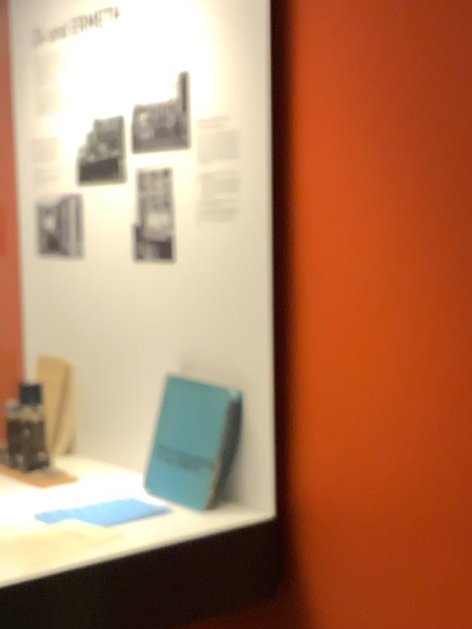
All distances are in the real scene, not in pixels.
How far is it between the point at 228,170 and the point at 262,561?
712mm

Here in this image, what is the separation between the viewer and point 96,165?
2.31 meters

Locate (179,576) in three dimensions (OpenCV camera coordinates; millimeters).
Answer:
(-95, 442, 1776)

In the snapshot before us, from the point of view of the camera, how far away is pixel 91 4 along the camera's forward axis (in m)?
2.26

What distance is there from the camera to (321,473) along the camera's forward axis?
6.03 feet

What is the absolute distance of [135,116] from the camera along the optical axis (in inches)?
85.4

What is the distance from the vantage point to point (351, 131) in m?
1.74

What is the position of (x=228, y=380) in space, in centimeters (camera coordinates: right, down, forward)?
(-1, 12, 198)

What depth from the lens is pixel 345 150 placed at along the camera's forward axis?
1.75 meters

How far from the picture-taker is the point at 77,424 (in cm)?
244

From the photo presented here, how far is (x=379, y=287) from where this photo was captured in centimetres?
171

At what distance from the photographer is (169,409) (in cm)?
202

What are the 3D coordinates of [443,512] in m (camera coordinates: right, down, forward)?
(0.32, 0.31, 1.64)
